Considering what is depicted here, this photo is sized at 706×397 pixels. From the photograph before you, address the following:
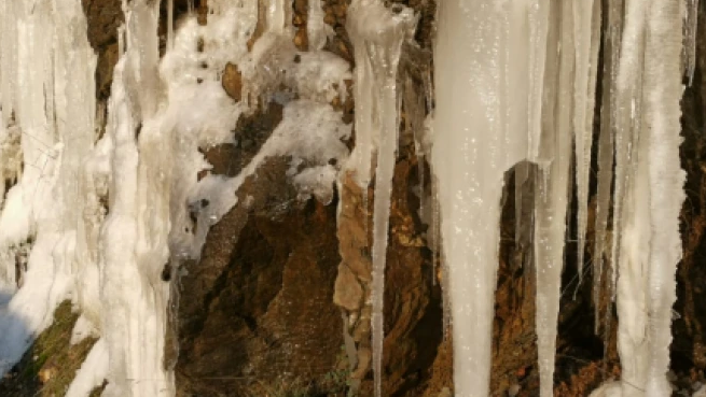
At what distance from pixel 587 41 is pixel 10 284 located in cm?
578

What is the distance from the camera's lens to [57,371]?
5944mm

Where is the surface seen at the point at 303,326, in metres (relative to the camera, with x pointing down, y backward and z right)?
(0.71, -4.68, -0.28)

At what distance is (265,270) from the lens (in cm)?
456

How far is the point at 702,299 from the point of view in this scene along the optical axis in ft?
12.9

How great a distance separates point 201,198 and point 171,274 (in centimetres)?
44

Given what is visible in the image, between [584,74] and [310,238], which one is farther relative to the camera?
[310,238]

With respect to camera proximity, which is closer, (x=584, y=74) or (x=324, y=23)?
(x=584, y=74)

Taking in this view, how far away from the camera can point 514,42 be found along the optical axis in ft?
10.8

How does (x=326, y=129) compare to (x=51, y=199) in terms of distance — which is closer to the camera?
(x=326, y=129)

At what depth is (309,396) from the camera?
185 inches

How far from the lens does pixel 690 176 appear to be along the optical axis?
12.7 ft

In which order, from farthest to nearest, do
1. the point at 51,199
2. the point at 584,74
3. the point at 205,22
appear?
the point at 51,199 → the point at 205,22 → the point at 584,74

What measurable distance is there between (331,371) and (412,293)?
0.77m

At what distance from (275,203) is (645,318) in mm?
1925

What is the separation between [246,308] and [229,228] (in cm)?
47

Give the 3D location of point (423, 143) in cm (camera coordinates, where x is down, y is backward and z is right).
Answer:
(-28, -416, 35)

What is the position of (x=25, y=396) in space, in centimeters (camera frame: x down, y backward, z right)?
(138, -593, -229)

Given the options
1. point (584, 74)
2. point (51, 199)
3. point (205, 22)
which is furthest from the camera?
point (51, 199)

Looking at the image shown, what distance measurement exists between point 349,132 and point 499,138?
1.30m

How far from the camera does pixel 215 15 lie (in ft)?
17.0

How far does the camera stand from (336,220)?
14.7ft

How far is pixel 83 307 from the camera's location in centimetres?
631
